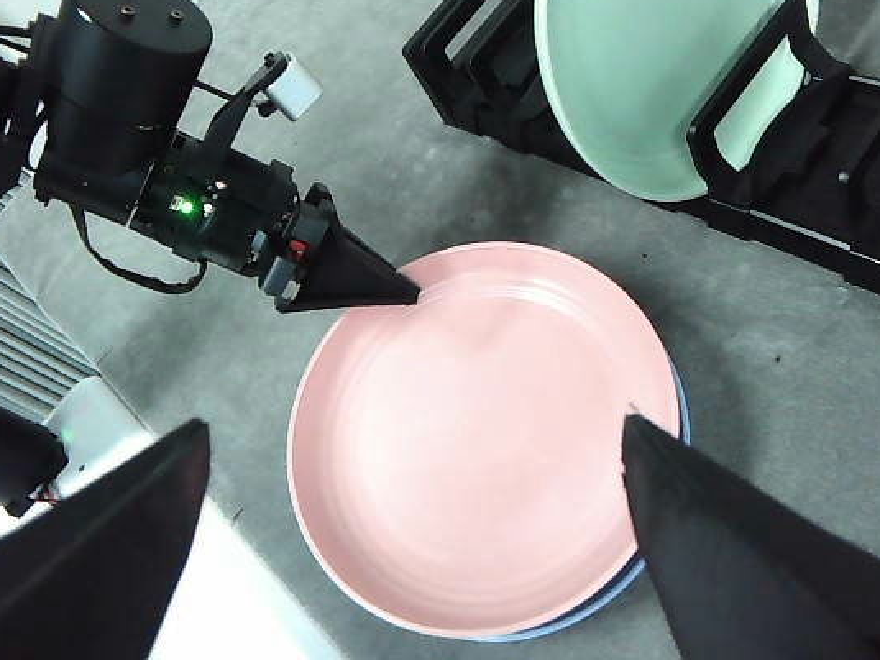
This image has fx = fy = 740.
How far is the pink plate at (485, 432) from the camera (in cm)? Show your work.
Actual size ≈ 20.7 cm
Edge pixels: (415, 631), (550, 250)
Size in the image = √((550 - 415)² + (631 - 250)²) = 404 px
Distance from the camera = focal length · actual size / size in the image = 740 · 20.7 / 404 = 37.9 cm
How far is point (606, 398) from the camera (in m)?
0.392
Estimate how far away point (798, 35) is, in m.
0.407
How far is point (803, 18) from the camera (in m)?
0.402
